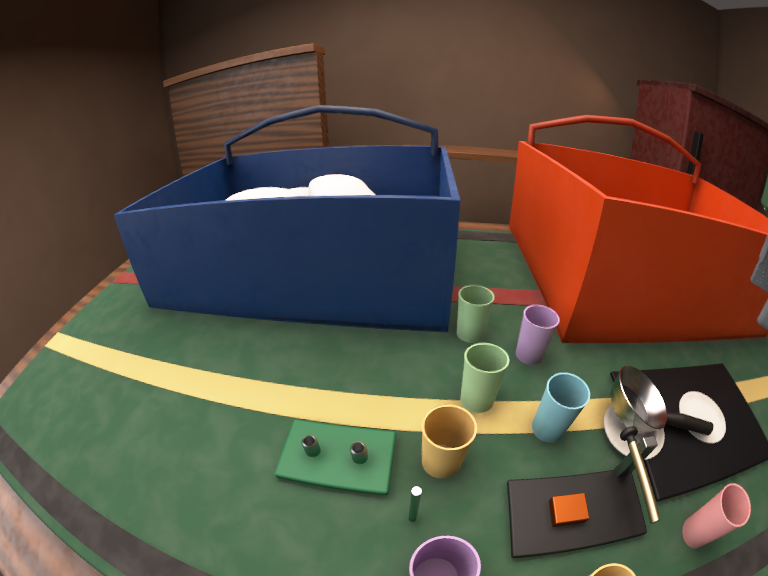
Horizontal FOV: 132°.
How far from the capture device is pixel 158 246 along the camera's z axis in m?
0.56

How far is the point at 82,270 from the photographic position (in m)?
1.89

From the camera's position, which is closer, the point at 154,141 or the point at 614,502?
the point at 614,502

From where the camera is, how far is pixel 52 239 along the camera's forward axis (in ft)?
5.12

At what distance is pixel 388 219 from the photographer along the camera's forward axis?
47.6 cm

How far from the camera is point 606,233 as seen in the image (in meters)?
0.41

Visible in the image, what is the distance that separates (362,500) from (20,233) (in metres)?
2.68

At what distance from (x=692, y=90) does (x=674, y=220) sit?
1.85 meters

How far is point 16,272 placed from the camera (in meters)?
1.25

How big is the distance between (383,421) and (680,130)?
2.33 metres

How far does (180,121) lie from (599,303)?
247.0cm

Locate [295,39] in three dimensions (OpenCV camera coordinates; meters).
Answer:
(-0.746, -2.093, 2.196)

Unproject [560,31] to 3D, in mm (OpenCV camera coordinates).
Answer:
(1433, -2083, 1871)

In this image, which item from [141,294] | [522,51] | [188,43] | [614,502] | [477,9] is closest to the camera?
[614,502]

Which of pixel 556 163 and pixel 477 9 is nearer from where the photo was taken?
pixel 556 163

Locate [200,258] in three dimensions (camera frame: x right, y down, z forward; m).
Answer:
(-0.344, -0.055, 0.559)

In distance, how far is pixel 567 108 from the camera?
2231 mm

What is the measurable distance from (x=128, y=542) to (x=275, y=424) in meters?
0.28

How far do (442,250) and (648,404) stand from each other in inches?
16.11

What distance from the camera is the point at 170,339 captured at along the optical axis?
22.32 inches

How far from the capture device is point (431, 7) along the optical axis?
195.2 centimetres

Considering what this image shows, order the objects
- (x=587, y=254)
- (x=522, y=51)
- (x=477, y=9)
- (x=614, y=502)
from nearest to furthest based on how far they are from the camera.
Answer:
(x=614, y=502) < (x=587, y=254) < (x=477, y=9) < (x=522, y=51)

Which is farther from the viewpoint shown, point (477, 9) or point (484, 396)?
point (477, 9)
